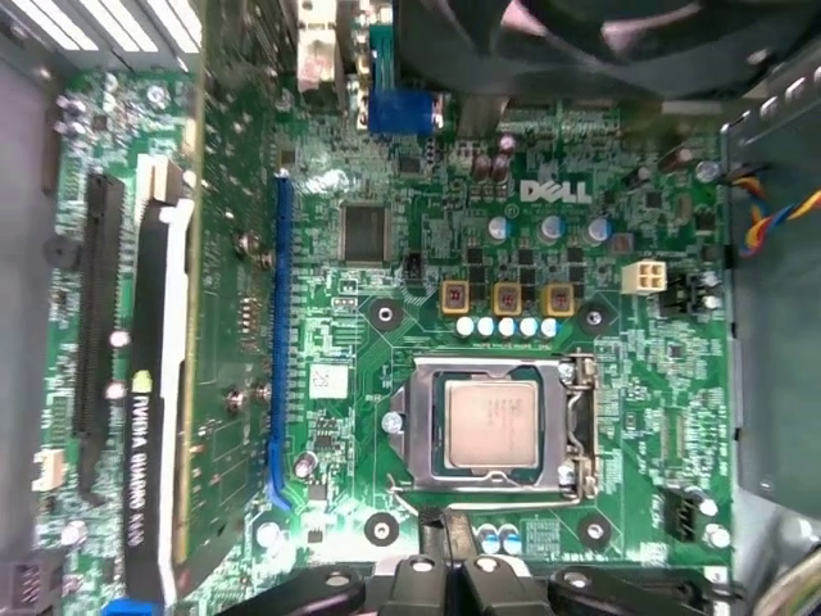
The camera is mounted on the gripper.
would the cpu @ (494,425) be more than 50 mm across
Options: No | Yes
No
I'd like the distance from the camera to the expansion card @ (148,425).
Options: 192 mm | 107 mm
107 mm
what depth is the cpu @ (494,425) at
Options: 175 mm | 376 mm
175 mm
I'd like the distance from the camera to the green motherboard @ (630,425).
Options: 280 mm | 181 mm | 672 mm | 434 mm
181 mm
